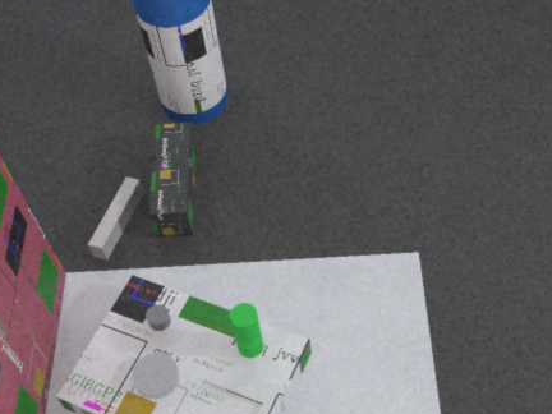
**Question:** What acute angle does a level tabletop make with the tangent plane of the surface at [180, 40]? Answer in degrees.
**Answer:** 90°.

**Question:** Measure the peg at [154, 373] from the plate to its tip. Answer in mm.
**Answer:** 9mm.

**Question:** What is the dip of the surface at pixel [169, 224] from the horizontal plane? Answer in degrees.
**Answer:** 90°.

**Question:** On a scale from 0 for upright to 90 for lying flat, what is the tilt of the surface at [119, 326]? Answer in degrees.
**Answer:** 90°.

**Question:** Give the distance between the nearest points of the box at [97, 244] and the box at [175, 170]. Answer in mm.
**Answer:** 15mm.

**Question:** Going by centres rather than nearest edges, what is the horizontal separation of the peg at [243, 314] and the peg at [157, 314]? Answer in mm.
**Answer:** 80mm.

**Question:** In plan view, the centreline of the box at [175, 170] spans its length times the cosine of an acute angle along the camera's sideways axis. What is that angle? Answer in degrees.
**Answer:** 89°.

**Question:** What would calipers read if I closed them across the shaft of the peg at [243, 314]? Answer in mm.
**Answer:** 21mm.

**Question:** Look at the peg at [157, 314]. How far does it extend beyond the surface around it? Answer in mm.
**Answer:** 11mm.

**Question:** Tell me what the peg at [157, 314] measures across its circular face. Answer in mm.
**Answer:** 19mm.

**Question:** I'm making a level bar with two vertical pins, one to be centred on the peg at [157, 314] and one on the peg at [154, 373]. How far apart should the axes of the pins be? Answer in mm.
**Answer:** 51mm.

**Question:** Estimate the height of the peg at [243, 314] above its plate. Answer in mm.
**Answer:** 51mm.

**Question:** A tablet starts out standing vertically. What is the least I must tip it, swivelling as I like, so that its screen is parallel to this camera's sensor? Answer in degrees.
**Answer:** 53°.

